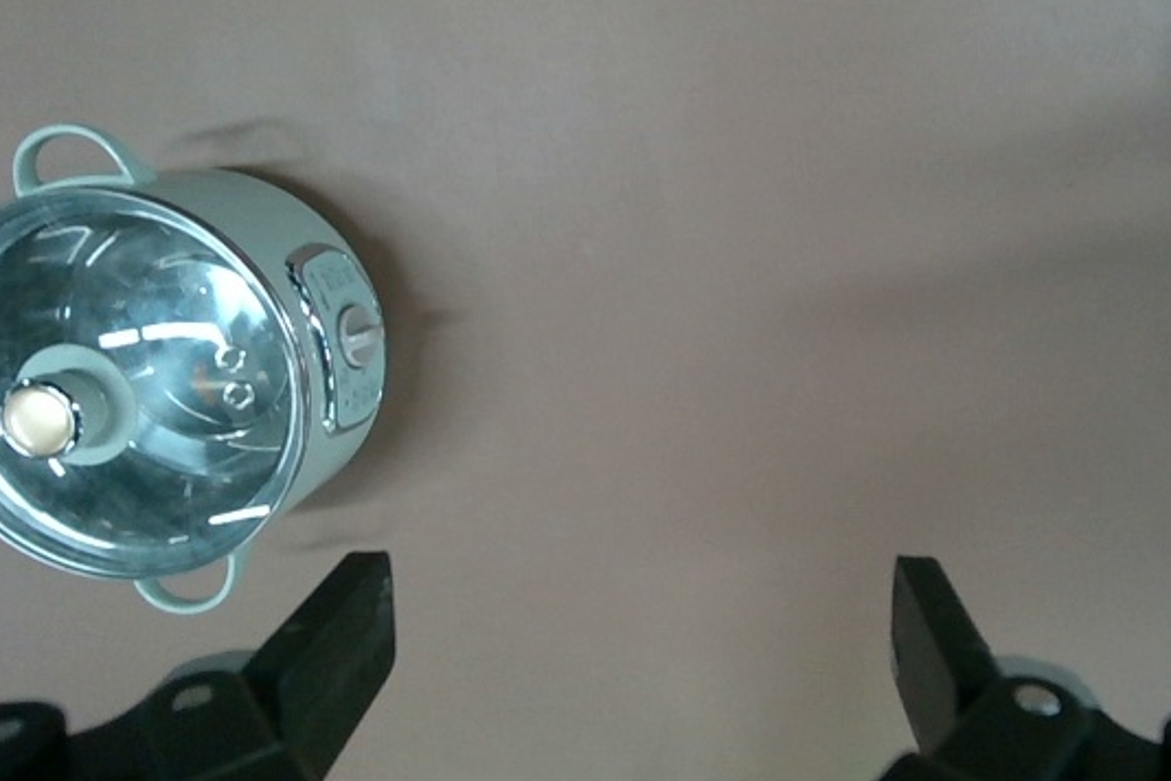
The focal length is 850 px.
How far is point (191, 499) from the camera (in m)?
0.553
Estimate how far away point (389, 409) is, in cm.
64.0
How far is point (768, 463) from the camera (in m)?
0.636
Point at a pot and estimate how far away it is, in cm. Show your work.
Location: (189, 343)
Edges: (79, 570), (238, 173)
Span in pixels = √((238 - 79)² + (570 - 173)²) = 428 px
Real span ≈ 26.5 cm
Distance = focal length × real span / span in pixels = 850 × 26.5 / 428 = 52.6 cm
